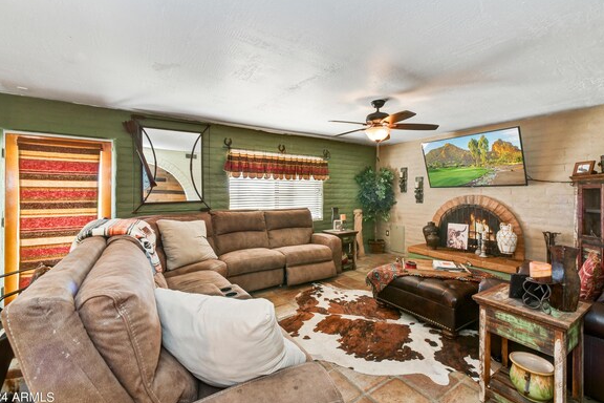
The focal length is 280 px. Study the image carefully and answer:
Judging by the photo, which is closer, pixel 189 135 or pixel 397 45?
pixel 397 45

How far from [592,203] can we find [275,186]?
4.32 m

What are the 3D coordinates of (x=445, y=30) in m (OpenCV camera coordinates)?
(0.98, -1.16, 1.79)

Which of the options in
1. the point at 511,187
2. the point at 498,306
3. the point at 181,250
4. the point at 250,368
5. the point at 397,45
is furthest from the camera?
the point at 511,187

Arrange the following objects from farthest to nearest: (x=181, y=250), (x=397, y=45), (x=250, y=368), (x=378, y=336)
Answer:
(x=181, y=250)
(x=378, y=336)
(x=397, y=45)
(x=250, y=368)

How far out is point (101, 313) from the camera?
0.86 m

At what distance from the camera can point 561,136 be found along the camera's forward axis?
11.5ft

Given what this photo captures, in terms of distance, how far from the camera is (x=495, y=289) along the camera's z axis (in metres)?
1.89

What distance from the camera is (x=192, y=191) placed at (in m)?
4.17

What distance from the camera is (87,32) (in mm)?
1892

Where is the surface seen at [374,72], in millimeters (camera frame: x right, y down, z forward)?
(667, -1169, 2434)

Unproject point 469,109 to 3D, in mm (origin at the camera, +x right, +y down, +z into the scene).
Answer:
(2186, -1200, 3451)

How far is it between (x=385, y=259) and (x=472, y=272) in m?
2.39

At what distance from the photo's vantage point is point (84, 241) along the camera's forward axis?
1.75 m

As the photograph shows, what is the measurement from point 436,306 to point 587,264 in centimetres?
116

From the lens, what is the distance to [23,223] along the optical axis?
3.86m

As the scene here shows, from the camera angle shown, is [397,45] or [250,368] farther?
[397,45]

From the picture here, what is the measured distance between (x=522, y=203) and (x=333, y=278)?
3009 millimetres

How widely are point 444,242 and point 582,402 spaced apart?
11.0 ft

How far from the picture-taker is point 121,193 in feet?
12.2

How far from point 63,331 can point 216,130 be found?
3901mm

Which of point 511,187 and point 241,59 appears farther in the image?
point 511,187

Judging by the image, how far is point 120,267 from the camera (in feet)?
3.88
